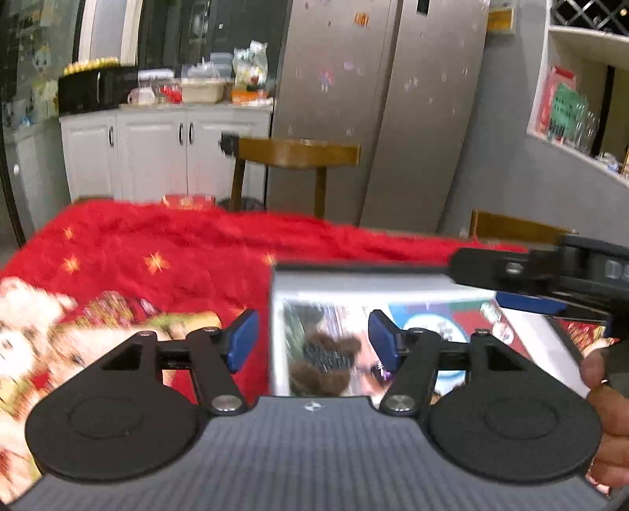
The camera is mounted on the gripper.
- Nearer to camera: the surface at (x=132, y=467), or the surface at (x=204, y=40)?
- the surface at (x=132, y=467)
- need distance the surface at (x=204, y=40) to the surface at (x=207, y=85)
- around 0.5 m
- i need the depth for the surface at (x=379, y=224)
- around 1.5 m
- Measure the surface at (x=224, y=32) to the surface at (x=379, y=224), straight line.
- around 1.6 m
